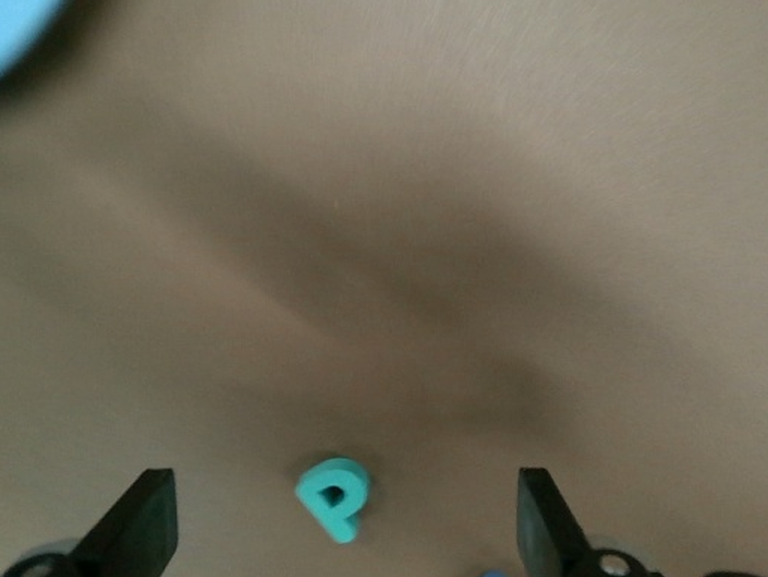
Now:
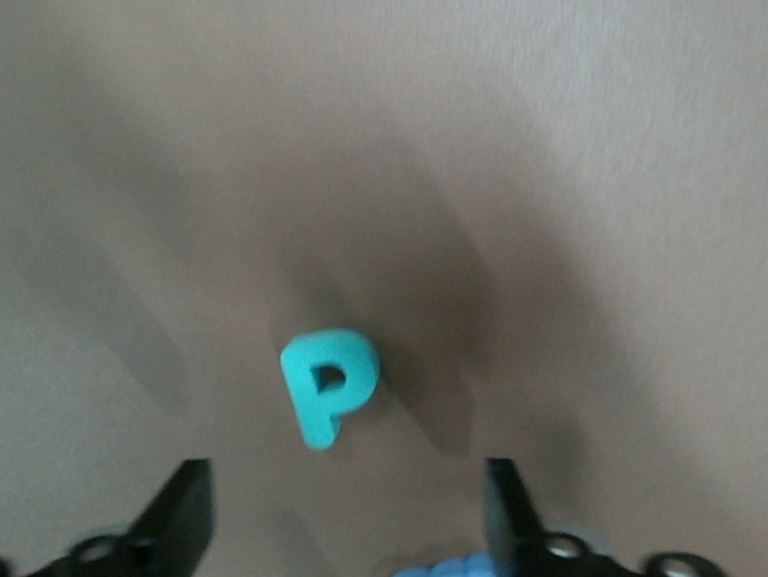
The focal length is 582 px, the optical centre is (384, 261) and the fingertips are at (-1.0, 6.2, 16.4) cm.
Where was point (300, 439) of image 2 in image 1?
[329, 540]
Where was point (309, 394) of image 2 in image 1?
[324, 509]
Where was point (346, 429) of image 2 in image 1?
[363, 521]
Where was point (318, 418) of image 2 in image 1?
[336, 523]
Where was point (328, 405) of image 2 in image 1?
[340, 512]
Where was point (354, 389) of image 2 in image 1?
[355, 496]
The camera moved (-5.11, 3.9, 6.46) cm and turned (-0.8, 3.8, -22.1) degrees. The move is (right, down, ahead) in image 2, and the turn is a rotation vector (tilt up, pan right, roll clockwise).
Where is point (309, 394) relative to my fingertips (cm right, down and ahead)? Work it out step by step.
Match in image 1: (324, 509)
Lens distortion: small
Corrected for the turn = (324, 509) rotated by (0.8, -3.8, 22.1) degrees = (197, 455)
Parallax in x = 197 - 309 = -112 px
Pixels from centre = 197 - 384 = -187 px
Depth = (focal length * move right - pixels from centre * move ahead) / parallax = (582 * (-5.11) - (-187) * 6.46) / (-112) = (-2974.02 - (-1208.02)) / (-112) = -1766 / (-112) = 15.8 cm
Right of the camera = (x - centre x) * depth / focal length = (309 - 384) * 15.8 / 582 = -2.0 cm
Down from the camera = (y - centre y) * depth / focal length = (394 - 261) * 15.8 / 582 = 3.6 cm
From the fingertips = (right, down, depth) - fingertips = (-2.0, 3.6, 15.8) - (-1.0, 6.2, 16.4) = (-1.0, -2.6, -0.6) cm
Between the fingers? no
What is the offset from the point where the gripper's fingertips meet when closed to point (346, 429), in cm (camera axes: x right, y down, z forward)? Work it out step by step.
Match in image 1: (363, 521)
Lens distortion: small
Corrected for the turn = (363, 521) rotated by (0.8, -3.8, 22.1) degrees = (230, 480)
Parallax in x = 230 - 346 = -116 px
Pixels from centre = 230 - 384 = -154 px
Depth = (focal length * move right - pixels from centre * move ahead) / parallax = (582 * (-5.11) - (-154) * 6.46) / (-116) = (-2974.02 - (-994.84)) / (-116) = -1979.18 / (-116) = 17.1 cm
Right of the camera = (x - centre x) * depth / focal length = (346 - 384) * 17.1 / 582 = -1.1 cm
Down from the camera = (y - centre y) * depth / focal length = (429 - 261) * 17.1 / 582 = 4.9 cm
From the fingertips = (right, down, depth) - fingertips = (-1.1, 4.9, 17.1) - (-1.0, 6.2, 16.4) = (-0.1, -1.3, 0.7) cm
Between the fingers? maybe
